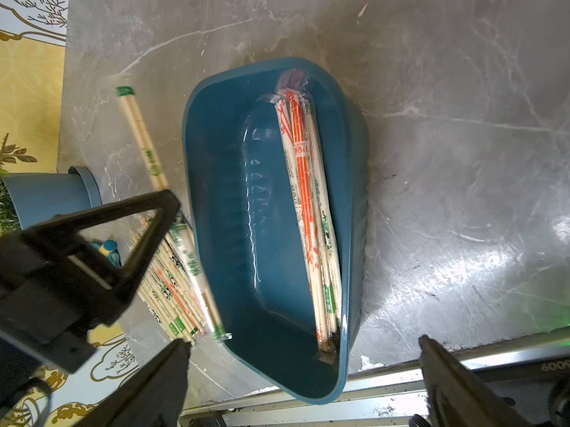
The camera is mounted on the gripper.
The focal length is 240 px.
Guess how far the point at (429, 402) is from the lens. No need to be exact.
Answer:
Around 8 cm.
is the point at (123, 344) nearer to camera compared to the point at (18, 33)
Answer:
Nope.
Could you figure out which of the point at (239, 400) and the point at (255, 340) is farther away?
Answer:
The more distant is the point at (239, 400).
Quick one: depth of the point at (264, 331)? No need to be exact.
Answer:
The depth is 27 cm.
